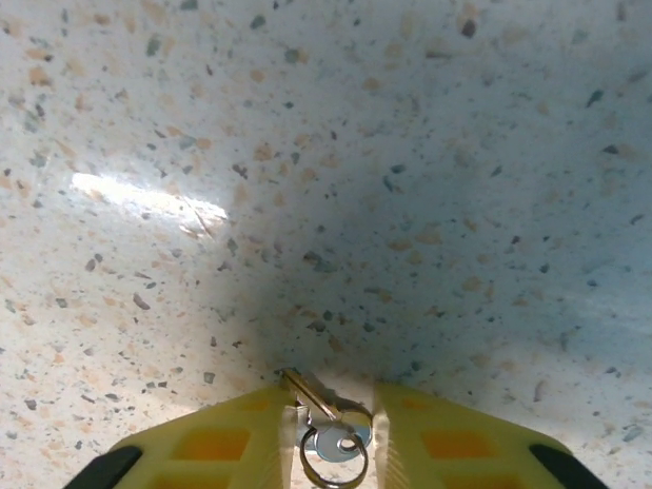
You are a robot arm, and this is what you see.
Prompt: If I drew a straight line from the silvery key at [317, 403] to point [265, 455], how long would it be? [centimetres] A rough figure will do. Don't use digits.
Response: Three centimetres

Prompt: How far from the camera would you say point [459, 236] is? [centimetres] A rough figure will do. Don't use digits.
Response: Seven centimetres

Prompt: depth from camera for the silvery key at [317, 403]
[centimetres] A rough figure will do. Don't use digits.
Response: Nine centimetres

Prompt: Tell me the distance from the camera to point [36, 226]. [centimetres] A rough figure will do. Don't use digits.
Response: Eight centimetres

